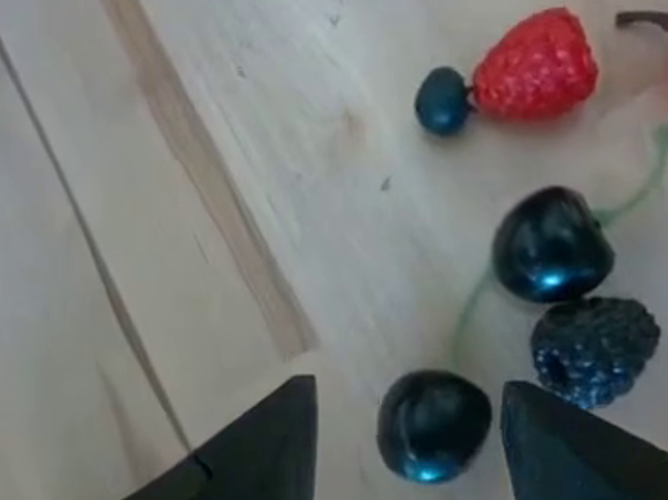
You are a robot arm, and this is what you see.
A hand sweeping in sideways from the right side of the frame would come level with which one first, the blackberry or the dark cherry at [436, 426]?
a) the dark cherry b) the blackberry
b)
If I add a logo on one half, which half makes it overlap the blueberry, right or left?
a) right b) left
a)
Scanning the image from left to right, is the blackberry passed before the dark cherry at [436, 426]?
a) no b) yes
a)
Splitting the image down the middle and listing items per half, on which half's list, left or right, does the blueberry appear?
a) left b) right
b)
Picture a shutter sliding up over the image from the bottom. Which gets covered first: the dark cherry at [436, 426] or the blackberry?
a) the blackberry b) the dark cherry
b)
